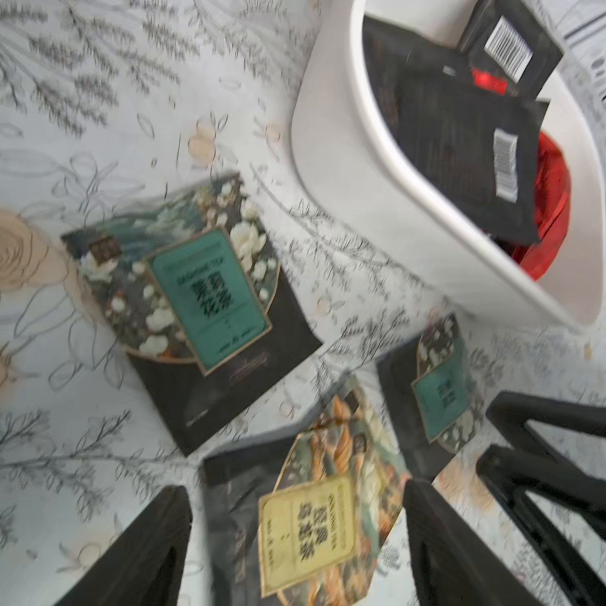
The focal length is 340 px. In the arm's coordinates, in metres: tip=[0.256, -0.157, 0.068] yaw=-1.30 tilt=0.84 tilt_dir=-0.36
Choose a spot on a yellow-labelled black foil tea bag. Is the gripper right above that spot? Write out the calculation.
Yellow-labelled black foil tea bag: pixel (307, 529)
Spot straight below the gripper: (217, 458)
Gap right in the picture: about 0.042 m
Gap up in the picture: about -0.033 m
Picture right, in the arm's axes = (cos(yaw), sin(yaw)) = (cos(-1.30), sin(-1.30)) = (0.267, -0.964)
Picture up, in the arm's axes = (-sin(yaw), cos(yaw)) = (0.964, 0.267)
Move = gap right * picture right + gap up * picture up = 0.042 * (0.267, -0.964) + (-0.033) * (0.964, 0.267) = (-0.021, -0.049) m
New position = tip + move = (0.256, -0.157) + (-0.021, -0.049) = (0.235, -0.206) m
Distance to move = sqrt((-0.021)^2 + (-0.049)^2) = 0.053 m
Lined up (within 0.02 m)? 0.053 >= 0.02, so no
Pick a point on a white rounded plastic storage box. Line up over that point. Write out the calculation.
White rounded plastic storage box: pixel (377, 211)
Spot straight below the gripper: (217, 458)
Gap right in the picture: about 0.064 m
Gap up in the picture: about 0.103 m
Picture right, in the arm's axes = (cos(yaw), sin(yaw)) = (cos(-1.30), sin(-1.30)) = (0.267, -0.964)
Picture up, in the arm's axes = (-sin(yaw), cos(yaw)) = (0.964, 0.267)
Move = gap right * picture right + gap up * picture up = 0.064 * (0.267, -0.964) + 0.103 * (0.964, 0.267) = (0.116, -0.034) m
New position = tip + move = (0.256, -0.157) + (0.116, -0.034) = (0.372, -0.191) m
Distance to move = sqrt(0.116^2 + (-0.034)^2) = 0.121 m
Already lined up (within 0.02 m)? 0.121 >= 0.02, so no
